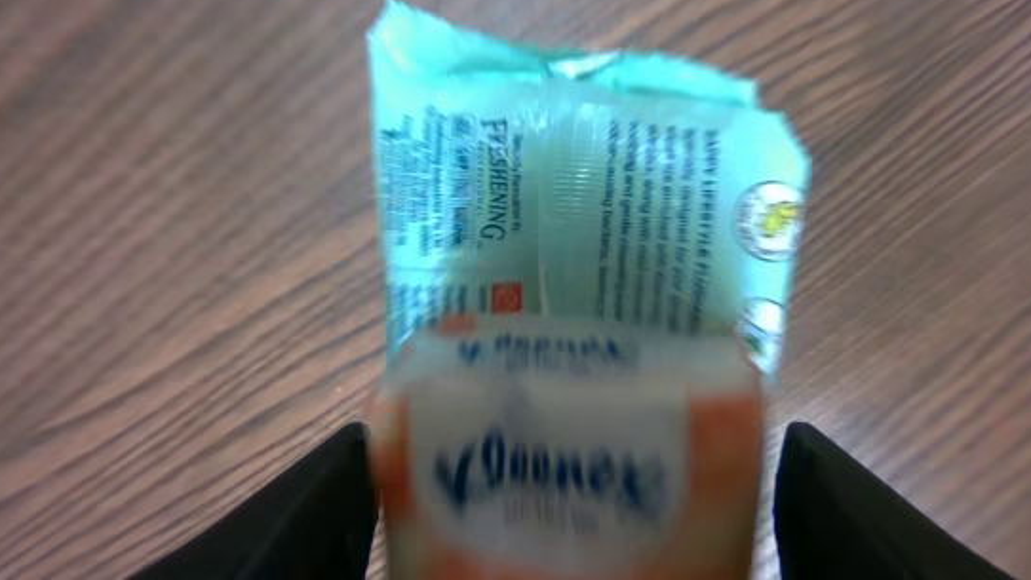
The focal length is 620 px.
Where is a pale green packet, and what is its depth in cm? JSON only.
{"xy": [592, 177], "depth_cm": 9.8}
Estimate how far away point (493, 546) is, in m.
0.076
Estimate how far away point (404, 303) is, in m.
0.103
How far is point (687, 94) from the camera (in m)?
0.101
